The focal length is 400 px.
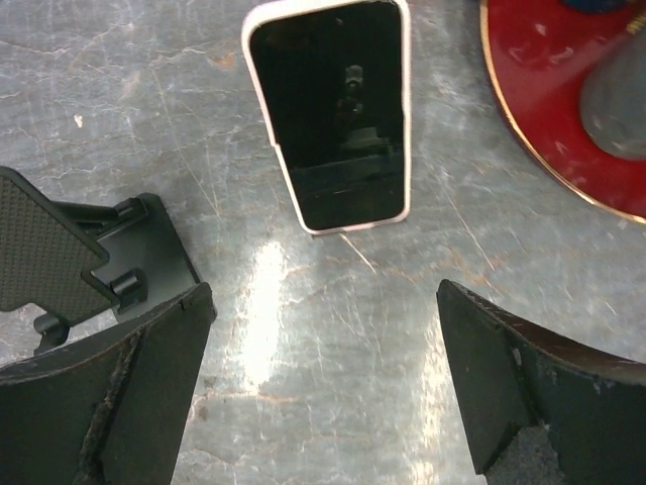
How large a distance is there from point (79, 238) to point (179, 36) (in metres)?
0.195

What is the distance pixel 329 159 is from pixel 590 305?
0.749 feet

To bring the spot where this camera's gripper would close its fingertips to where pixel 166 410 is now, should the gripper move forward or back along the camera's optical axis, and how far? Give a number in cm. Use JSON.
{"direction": "back", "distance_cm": 4.0}

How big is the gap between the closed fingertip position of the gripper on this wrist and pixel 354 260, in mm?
155

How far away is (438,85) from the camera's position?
0.299m

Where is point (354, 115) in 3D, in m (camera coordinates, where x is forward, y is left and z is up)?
(0.209, -0.014, 0.068)

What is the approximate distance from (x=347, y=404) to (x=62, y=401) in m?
0.262

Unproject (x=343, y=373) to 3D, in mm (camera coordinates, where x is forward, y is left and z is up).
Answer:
(304, -12, -99)

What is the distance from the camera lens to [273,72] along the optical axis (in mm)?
185

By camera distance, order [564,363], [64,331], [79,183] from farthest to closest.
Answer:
1. [79,183]
2. [64,331]
3. [564,363]

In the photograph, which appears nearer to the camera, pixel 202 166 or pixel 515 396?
pixel 515 396

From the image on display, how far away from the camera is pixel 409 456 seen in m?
0.301

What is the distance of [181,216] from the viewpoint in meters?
0.309

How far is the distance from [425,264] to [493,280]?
0.052 meters

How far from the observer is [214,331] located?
0.308m

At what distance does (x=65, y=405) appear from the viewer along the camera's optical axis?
6.8 cm

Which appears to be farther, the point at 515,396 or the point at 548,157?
the point at 548,157

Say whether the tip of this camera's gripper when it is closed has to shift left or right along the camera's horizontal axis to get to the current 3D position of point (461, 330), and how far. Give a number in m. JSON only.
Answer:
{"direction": "right", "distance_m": 0.043}

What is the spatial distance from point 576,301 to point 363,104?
0.735ft

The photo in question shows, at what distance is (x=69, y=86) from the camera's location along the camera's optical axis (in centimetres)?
31.3

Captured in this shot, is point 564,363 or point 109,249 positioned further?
point 109,249

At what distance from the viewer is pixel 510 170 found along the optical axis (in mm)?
297

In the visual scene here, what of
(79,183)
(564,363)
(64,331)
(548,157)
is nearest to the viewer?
(564,363)

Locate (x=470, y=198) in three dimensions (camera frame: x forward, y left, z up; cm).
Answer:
(29.9, -10.8, 3.5)

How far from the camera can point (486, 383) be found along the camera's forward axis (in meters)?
0.105

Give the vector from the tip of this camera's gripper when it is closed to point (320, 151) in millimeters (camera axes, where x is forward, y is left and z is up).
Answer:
(76, 3, 72)

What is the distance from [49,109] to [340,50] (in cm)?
26.6
